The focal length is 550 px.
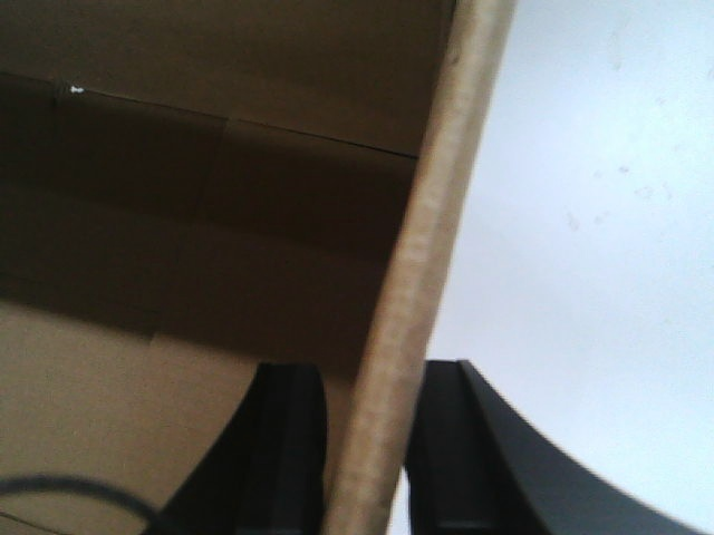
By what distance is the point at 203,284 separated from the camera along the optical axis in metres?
0.34

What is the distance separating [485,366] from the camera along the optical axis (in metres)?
0.34

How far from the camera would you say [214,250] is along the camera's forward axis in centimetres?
35.2

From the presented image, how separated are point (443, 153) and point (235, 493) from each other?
63 millimetres

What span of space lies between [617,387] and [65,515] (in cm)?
31.6

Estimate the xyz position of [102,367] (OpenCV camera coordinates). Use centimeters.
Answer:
(-15.1, 7.0, 33.1)

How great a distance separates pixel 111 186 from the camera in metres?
0.37

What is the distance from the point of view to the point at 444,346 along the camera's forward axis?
1.067 feet

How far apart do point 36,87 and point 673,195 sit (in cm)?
44.0

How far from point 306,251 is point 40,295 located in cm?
17.0

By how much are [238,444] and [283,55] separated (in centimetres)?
22.6

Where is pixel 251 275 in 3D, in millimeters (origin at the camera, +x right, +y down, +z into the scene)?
(-65, 17, 344)

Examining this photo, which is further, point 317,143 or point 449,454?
point 317,143

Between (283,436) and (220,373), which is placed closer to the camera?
(283,436)

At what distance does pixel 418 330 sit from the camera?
3.60 inches

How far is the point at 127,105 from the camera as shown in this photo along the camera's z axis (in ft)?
1.26

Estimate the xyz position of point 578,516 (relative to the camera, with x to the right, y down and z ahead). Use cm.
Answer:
(2.6, 3.1, 6.5)

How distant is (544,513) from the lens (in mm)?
65

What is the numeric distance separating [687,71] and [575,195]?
0.394 ft

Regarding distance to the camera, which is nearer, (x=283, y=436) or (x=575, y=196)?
(x=283, y=436)

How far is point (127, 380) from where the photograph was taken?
0.33 m
